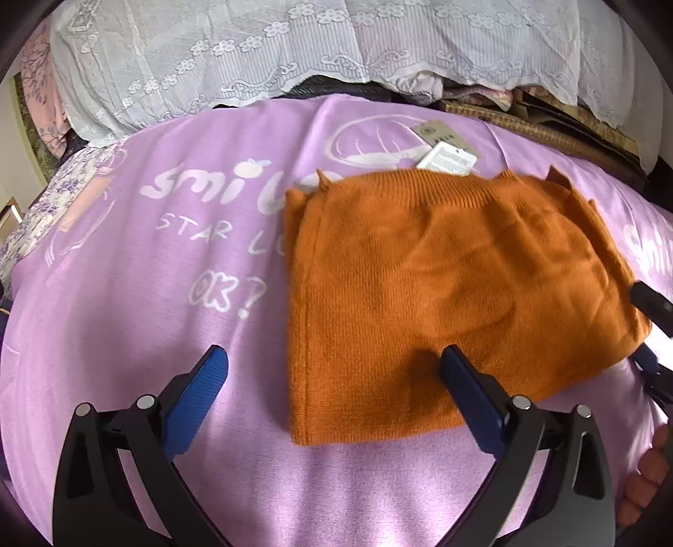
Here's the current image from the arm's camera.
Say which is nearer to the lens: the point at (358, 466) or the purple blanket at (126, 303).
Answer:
the point at (358, 466)
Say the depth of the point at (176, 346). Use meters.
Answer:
0.134 meters
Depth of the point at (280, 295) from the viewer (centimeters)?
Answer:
15.3 centimeters
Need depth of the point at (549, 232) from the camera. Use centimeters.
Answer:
15.8 centimeters
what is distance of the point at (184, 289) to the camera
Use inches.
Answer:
6.3 inches
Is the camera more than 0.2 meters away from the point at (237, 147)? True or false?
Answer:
true
